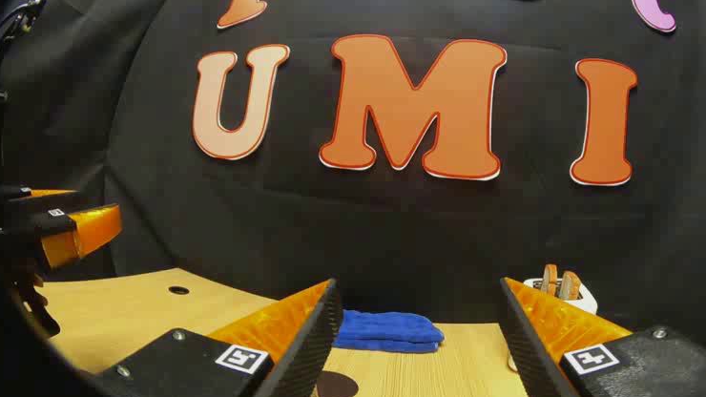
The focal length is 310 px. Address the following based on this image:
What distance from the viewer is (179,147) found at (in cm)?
64.3

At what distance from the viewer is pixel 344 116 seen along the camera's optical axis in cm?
52.9

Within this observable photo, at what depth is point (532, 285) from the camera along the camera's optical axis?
1.468 feet

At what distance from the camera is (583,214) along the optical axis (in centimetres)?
43.7

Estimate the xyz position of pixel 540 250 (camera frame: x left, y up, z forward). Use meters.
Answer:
(-0.332, -0.122, 0.477)

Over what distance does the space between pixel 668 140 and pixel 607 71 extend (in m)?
0.220

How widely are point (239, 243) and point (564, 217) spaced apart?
657 mm

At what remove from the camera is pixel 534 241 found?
18.85 inches

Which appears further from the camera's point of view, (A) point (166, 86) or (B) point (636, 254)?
(A) point (166, 86)

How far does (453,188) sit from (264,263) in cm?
43.0

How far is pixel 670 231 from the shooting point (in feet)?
1.244

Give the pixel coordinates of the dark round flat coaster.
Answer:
[339, 386]

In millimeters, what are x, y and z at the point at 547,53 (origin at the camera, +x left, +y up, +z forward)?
(-343, 292, 410)

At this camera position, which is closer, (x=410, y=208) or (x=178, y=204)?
(x=410, y=208)

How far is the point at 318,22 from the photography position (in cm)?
53.7

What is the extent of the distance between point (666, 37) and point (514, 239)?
0.643 metres

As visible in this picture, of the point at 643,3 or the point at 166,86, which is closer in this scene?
the point at 643,3

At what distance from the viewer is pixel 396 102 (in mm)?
499
